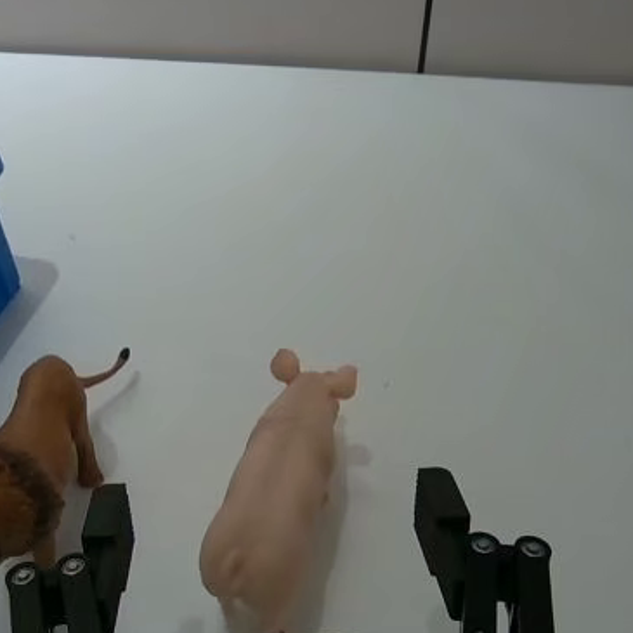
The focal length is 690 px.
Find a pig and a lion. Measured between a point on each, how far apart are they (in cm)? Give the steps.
Pig: pixel (283, 467), depth: about 21.1 cm
Lion: pixel (23, 463), depth: about 19.2 cm
Gap in the image plane: about 7.4 cm
Depth gap = 21.1 - 19.2 = 1.9 cm
Total distance = sqrt(gap in the image plane^2 + depth gap^2) = sqrt(7.4^2 + 1.9^2) = 7.6 cm
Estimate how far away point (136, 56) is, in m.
0.523
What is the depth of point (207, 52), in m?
0.509
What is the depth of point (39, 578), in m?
0.145
